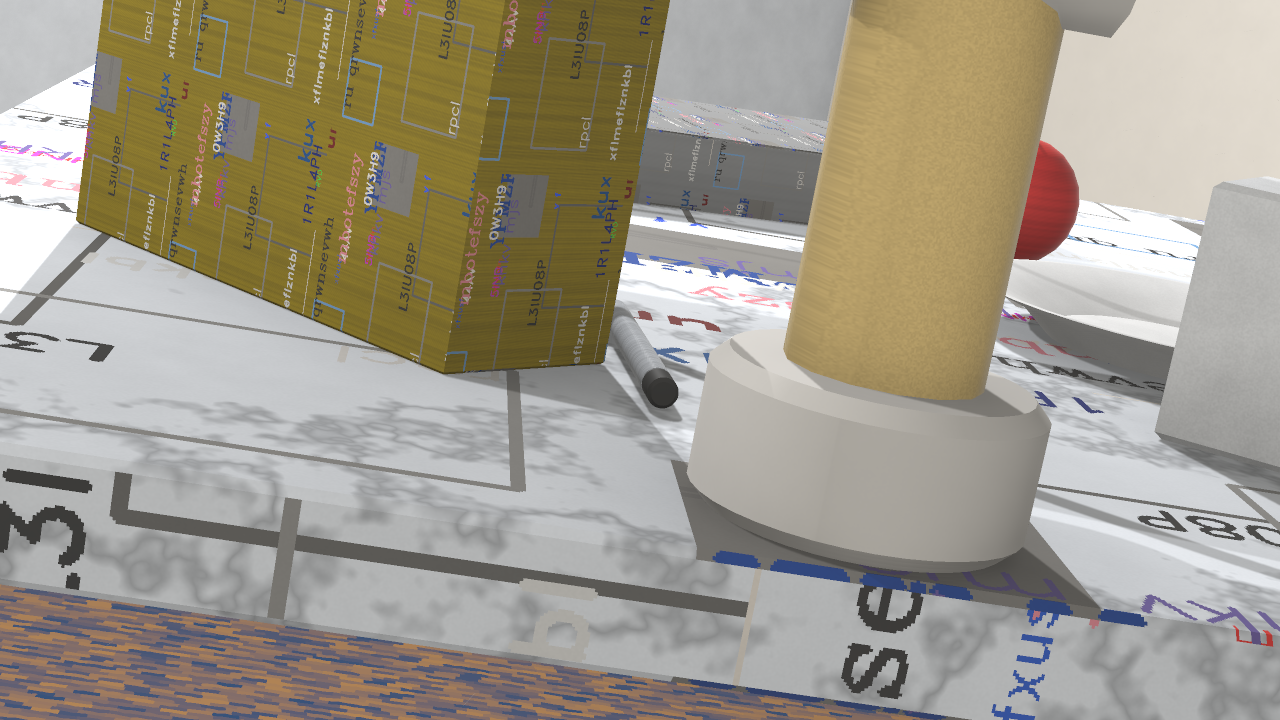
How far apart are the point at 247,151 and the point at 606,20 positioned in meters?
0.113

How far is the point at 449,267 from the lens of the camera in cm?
54.6

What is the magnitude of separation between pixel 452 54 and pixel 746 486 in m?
0.151

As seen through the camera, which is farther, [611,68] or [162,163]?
[162,163]

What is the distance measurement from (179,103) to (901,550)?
277mm

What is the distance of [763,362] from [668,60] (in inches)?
152.87

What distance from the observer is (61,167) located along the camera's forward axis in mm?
743

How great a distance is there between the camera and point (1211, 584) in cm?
48.8

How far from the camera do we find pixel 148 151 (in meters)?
0.628

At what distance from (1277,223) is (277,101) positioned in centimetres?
28.3

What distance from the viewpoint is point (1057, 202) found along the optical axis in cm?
90.1

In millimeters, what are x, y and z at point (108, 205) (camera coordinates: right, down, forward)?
(-159, -46, 642)

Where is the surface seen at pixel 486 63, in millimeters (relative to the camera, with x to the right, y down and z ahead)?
(-38, -74, 534)

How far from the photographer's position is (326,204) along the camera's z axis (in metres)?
0.576

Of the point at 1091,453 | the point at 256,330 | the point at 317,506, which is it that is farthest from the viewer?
the point at 1091,453

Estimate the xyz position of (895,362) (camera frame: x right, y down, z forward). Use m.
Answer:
(0.054, 0.001, 0.456)

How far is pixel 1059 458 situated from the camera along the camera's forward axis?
22.98 inches

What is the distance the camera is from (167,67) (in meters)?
0.620

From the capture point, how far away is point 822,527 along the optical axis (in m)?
0.449

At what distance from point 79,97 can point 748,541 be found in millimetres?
550

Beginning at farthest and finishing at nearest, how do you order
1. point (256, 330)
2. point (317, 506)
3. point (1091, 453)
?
point (1091, 453), point (256, 330), point (317, 506)

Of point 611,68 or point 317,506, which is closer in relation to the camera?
point 317,506
